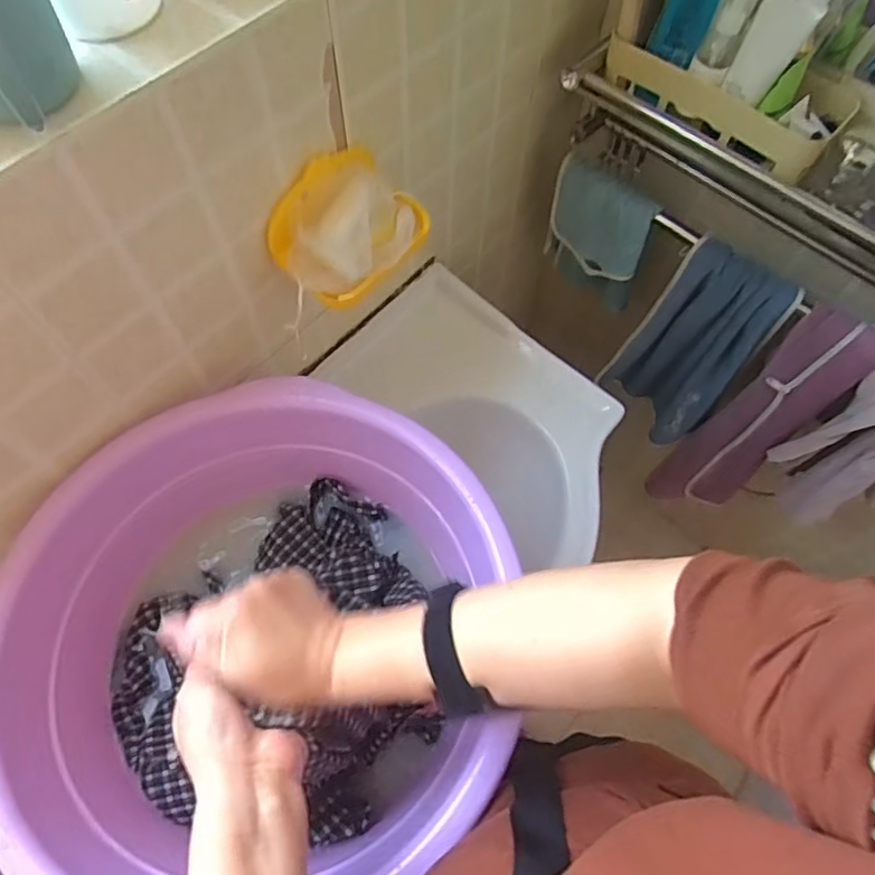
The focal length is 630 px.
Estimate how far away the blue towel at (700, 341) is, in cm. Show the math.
Endpoints: (775, 274), (651, 439)
Physical size ≈ 28.8 cm
Size in the image = √((775 - 651)² + (439 - 274)²) = 206 px
Distance = focal length × physical size / size in the image = 630 × 28.8 / 206 = 88.1 cm
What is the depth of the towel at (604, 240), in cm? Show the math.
Endpoints: (613, 171), (572, 282)
Physical size ≈ 16.6 cm
Size in the image = √((613 - 572)² + (282 - 171)²) = 118 px
Distance = focal length × physical size / size in the image = 630 × 16.6 / 118 = 88.6 cm
